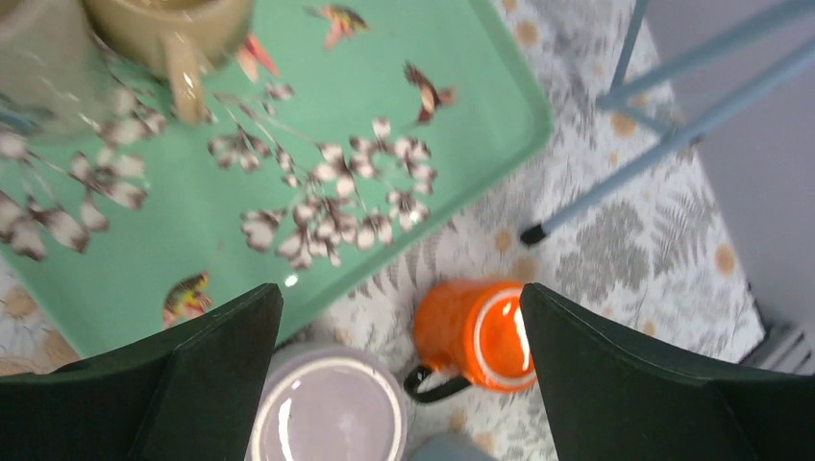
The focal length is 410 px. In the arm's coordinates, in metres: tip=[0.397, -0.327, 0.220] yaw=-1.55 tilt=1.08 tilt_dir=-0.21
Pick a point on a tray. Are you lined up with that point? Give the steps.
Tray: at (136, 254)
Where the gripper would land if lowered straight down: (307, 294)
Offset right in the image ≈ -0.120 m
Offset up in the image ≈ 0.024 m
Image right, in the arm's axes = (cos(yaw), sin(yaw)) = (cos(-1.55), sin(-1.55)) = (0.021, -1.000)
Image up, in the arm's axes = (-sin(yaw), cos(yaw)) = (1.000, 0.021)
Move = offset right × image right + offset up × image up = -0.120 × (0.021, -1.000) + 0.024 × (1.000, 0.021) = (0.021, 0.121) m
Target = tip + move = (0.397, -0.327) + (0.021, 0.121) = (0.418, -0.206) m
Length of the move = √(0.021² + 0.121²) = 0.123 m
Lined up (within 0.02 m)? 0.123 ≥ 0.02, so no
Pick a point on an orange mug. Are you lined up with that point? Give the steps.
Orange mug: at (471, 340)
Where the gripper would land if lowered straight down: (307, 294)
Offset right in the image ≈ 0.101 m
Offset up in the image ≈ -0.032 m
Image right, in the arm's axes = (cos(yaw), sin(yaw)) = (cos(-1.55), sin(-1.55)) = (0.021, -1.000)
Image up, in the arm's axes = (-sin(yaw), cos(yaw)) = (1.000, 0.021)
Move = offset right × image right + offset up × image up = 0.101 × (0.021, -1.000) + (-0.032) × (1.000, 0.021) = (-0.030, -0.102) m
Target = tip + move = (0.397, -0.327) + (-0.030, -0.102) = (0.367, -0.429) m
Length of the move = √((-0.030)² + (-0.102)²) = 0.106 m
Lined up (within 0.02 m)? 0.106 ≥ 0.02, so no
